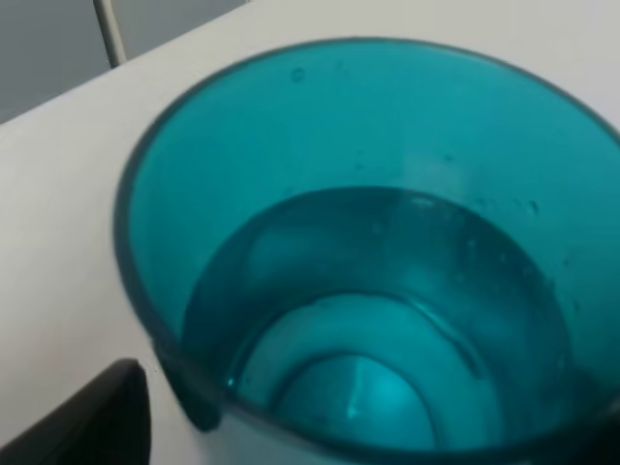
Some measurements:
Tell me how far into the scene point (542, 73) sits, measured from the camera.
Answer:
Looks like 26.2 centimetres.
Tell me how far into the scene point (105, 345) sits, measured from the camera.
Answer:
Looks like 16.7 centimetres.
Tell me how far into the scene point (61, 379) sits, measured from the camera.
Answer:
Looks like 16.0 centimetres.
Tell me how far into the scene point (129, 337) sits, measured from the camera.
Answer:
Looks like 16.9 centimetres.
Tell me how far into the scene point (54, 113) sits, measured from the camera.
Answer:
Looks like 23.3 centimetres.
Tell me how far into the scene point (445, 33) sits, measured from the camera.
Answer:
Looks like 28.1 centimetres.
